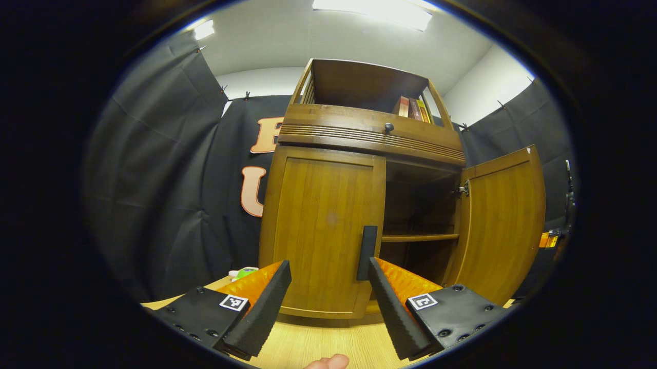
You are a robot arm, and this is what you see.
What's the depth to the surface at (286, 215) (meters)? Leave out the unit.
0.368
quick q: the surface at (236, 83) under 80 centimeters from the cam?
no
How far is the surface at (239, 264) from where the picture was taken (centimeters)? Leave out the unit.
89.0
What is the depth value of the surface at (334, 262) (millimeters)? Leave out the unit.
349
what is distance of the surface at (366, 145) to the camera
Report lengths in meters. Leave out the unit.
0.402
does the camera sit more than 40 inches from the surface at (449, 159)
no
